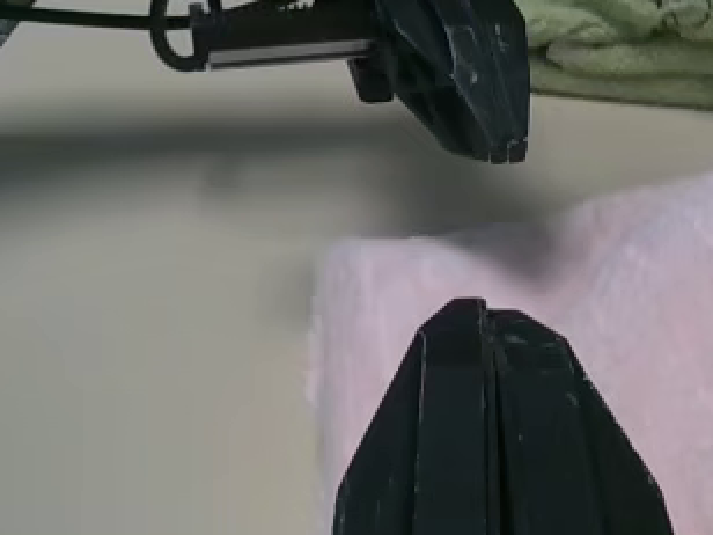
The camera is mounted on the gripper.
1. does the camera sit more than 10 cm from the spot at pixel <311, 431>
Yes.
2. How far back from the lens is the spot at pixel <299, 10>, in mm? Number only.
270
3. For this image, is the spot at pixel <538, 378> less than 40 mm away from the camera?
No.
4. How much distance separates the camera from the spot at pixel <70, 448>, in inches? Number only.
8.4
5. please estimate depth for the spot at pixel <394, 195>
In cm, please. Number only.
30.5
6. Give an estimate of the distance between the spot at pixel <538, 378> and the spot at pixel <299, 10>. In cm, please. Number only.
19.2
